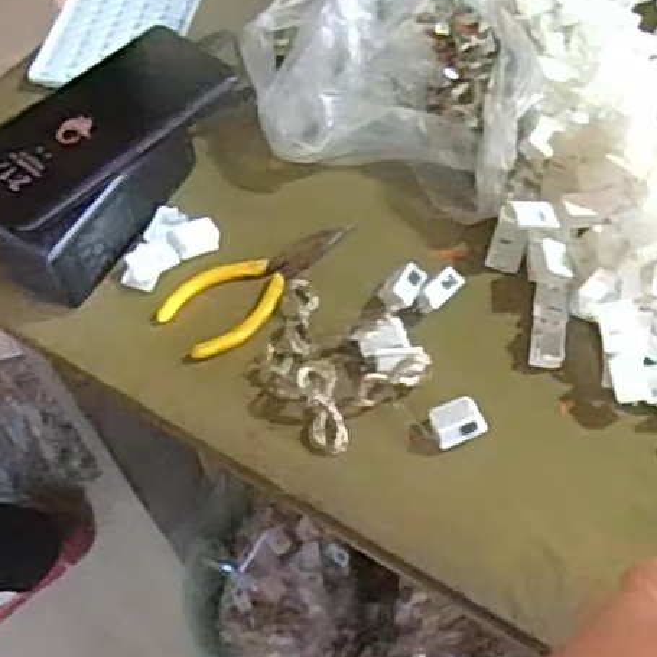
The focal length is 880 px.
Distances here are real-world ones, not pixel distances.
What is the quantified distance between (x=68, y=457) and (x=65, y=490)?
42mm

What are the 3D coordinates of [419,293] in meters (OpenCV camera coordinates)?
(0.052, -0.020, 0.500)

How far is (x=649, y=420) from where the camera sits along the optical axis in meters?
0.471

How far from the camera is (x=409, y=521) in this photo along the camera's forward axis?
1.473 feet

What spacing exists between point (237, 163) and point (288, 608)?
1.656ft

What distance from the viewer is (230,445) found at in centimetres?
47.9

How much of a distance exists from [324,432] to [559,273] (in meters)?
0.158

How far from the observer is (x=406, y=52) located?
586mm

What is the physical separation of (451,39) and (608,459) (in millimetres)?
285

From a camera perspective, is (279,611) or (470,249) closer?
(470,249)

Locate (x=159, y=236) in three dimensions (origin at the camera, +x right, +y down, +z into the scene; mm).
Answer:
(-101, -56, 536)

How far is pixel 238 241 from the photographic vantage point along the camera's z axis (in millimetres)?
541

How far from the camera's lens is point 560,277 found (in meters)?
0.493

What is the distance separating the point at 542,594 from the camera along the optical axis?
43.3 cm

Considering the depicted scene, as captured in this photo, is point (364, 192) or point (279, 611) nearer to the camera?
point (364, 192)

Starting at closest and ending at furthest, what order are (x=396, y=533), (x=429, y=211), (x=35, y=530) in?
(x=396, y=533) < (x=429, y=211) < (x=35, y=530)

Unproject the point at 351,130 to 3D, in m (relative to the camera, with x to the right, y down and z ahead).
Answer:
(0.015, -0.126, 0.556)

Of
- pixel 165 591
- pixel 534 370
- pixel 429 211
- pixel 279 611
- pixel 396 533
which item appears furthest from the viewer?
pixel 165 591

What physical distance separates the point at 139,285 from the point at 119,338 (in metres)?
0.036

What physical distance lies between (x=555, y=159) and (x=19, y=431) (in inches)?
31.82

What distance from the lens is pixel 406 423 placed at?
472 mm

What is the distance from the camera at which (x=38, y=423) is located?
1.121 m

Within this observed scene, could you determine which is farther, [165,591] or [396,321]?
[165,591]
